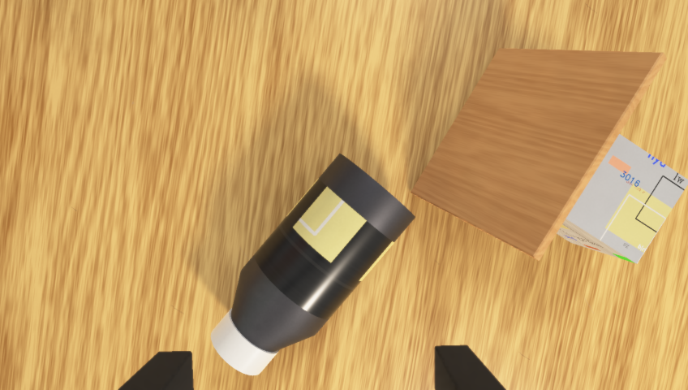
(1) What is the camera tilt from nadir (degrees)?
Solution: 6
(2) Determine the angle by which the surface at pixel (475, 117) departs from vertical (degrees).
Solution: 28
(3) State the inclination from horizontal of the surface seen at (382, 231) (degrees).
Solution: 32
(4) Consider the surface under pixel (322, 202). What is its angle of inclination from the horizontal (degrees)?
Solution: 43
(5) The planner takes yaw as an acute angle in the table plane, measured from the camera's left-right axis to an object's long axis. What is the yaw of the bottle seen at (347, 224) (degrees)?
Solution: 50
